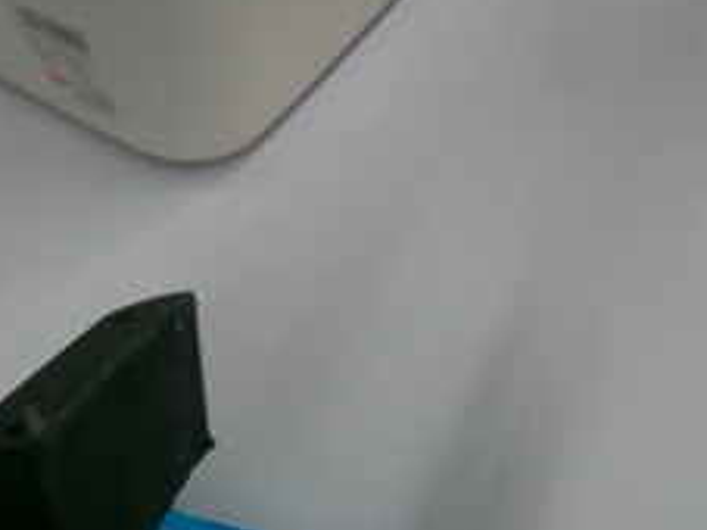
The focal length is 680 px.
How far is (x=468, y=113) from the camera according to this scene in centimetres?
26.1

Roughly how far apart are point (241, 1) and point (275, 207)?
76 millimetres

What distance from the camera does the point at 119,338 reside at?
0.264 feet

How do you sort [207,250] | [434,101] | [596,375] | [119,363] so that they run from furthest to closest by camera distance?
1. [434,101]
2. [207,250]
3. [596,375]
4. [119,363]

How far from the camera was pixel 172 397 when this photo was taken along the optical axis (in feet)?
0.279

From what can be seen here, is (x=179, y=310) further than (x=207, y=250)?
No

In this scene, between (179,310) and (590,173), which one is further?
(590,173)

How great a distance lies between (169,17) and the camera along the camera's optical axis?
0.566 ft

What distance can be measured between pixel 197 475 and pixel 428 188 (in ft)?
0.402

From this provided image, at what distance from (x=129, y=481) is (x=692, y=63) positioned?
288 millimetres

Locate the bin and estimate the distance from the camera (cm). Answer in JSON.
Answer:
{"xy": [154, 14], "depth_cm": 17.1}

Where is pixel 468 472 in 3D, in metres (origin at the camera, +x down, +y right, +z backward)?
(0.060, 0.034, -0.193)

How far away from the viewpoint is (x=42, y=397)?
0.069 meters

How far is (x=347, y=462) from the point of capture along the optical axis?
0.637 feet

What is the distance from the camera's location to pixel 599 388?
206 mm

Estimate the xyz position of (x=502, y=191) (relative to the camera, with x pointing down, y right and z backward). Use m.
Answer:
(-0.027, 0.055, -0.243)

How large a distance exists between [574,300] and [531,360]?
0.091 feet

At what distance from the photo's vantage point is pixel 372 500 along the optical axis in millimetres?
189
